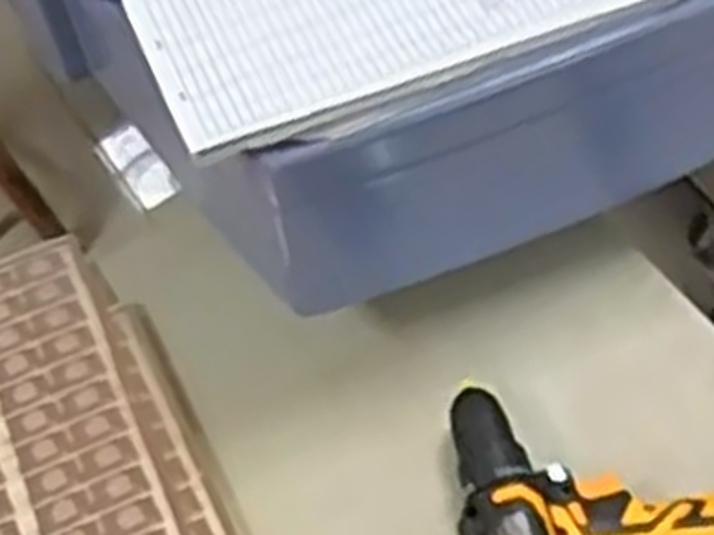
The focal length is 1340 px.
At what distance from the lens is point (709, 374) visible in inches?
33.60

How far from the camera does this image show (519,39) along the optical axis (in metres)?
0.743

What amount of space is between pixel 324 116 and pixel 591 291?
26.5 cm

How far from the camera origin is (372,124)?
74.1 centimetres

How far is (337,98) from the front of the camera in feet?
2.404

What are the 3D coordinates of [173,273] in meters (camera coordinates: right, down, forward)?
(-0.134, 0.004, 0.987)

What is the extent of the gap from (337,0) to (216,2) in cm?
7.1

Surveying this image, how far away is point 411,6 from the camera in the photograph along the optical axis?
77.5 cm

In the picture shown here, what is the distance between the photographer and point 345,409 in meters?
0.883

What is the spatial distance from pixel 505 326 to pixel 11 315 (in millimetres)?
344

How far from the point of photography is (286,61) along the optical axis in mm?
756

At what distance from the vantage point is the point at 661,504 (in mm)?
777

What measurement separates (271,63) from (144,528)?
300 millimetres

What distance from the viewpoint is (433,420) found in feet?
2.837

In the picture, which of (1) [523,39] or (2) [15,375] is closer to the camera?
(1) [523,39]

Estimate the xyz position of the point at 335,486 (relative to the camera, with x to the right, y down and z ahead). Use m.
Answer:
(-0.013, 0.138, 0.849)

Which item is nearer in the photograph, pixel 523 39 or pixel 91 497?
pixel 523 39

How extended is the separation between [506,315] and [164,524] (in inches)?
10.34

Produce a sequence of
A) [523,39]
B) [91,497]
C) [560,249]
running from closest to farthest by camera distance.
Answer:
[523,39], [91,497], [560,249]

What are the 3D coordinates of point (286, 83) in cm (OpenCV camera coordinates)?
(-3.9, -10.3, 74.6)

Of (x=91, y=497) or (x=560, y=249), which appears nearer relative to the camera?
(x=91, y=497)

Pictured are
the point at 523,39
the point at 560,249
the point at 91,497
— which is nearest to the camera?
the point at 523,39

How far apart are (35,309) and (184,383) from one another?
127 mm
